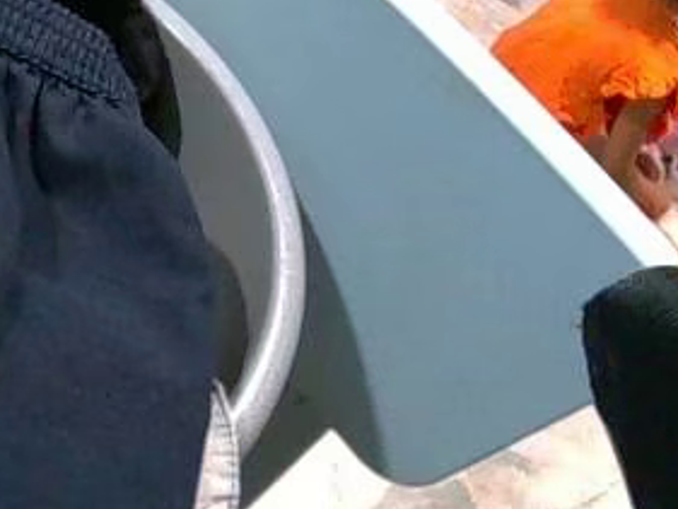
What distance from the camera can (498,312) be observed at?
42.6 centimetres

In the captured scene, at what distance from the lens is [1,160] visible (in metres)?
0.300

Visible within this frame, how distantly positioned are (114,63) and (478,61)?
148mm

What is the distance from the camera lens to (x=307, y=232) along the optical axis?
0.474m

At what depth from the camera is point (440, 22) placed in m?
0.417

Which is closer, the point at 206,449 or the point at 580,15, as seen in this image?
the point at 206,449

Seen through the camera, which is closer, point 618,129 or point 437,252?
point 437,252

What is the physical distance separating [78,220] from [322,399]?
0.711 feet

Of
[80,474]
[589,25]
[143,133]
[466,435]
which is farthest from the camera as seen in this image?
[589,25]

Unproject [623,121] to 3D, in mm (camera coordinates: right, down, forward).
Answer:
(360, -171, 1319)

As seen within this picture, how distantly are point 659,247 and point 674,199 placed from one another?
4.198 feet

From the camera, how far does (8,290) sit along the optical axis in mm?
274

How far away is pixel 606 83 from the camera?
1.293 m

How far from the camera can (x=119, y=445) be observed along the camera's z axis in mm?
264

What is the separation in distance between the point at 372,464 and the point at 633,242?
6.96 inches

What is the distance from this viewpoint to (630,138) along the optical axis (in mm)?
1330

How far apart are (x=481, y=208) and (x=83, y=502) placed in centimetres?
22.5

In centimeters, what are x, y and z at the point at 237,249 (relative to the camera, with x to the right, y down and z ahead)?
(-4.2, -0.2, 39.5)

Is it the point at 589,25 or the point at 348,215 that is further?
the point at 589,25

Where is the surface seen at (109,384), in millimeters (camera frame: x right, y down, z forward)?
(-66, 37, 274)

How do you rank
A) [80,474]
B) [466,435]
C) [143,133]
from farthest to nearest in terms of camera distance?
[466,435]
[143,133]
[80,474]

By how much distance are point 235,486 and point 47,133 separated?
5.34 inches

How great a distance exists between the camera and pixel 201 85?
0.422 metres
